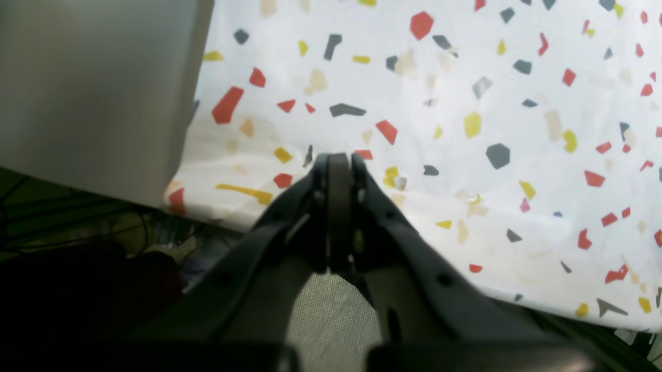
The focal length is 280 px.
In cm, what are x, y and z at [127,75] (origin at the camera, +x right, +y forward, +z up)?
(-10.9, 14.6, 6.0)

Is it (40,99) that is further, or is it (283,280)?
(40,99)

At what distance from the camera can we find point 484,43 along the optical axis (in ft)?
0.498

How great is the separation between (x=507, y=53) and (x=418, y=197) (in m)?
0.092

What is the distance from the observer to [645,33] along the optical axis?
0.153m

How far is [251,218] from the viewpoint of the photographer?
141 mm

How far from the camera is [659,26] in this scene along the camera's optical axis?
0.502ft

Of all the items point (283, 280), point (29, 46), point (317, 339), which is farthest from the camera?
point (317, 339)

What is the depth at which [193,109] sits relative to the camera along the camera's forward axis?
140mm

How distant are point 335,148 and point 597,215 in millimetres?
159

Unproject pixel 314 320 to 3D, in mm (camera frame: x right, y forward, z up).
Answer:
(-75, 949, -445)

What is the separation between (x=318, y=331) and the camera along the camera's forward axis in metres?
0.952

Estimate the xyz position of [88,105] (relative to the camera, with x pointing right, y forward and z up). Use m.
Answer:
(-0.131, 0.146, 0.044)

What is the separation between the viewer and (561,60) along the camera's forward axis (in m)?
0.154

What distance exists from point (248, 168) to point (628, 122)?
216 mm

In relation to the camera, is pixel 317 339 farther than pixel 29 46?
Yes

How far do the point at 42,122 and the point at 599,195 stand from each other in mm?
312

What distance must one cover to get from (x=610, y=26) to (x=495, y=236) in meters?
0.133

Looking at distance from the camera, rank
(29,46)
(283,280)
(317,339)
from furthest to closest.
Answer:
(317,339) > (29,46) > (283,280)

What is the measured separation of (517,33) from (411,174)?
0.314 feet

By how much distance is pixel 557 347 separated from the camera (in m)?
0.040

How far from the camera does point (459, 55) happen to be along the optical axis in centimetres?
15.2

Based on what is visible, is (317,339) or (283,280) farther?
(317,339)
